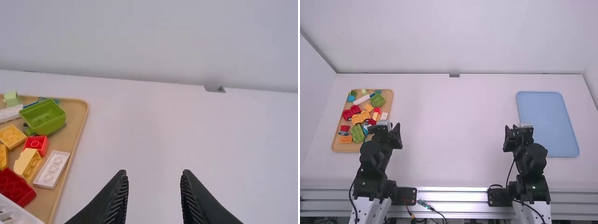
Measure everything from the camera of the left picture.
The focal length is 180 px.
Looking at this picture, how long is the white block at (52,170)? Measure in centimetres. Approximately 6.6 cm.
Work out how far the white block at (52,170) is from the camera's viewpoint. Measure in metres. Approximately 0.307 m.
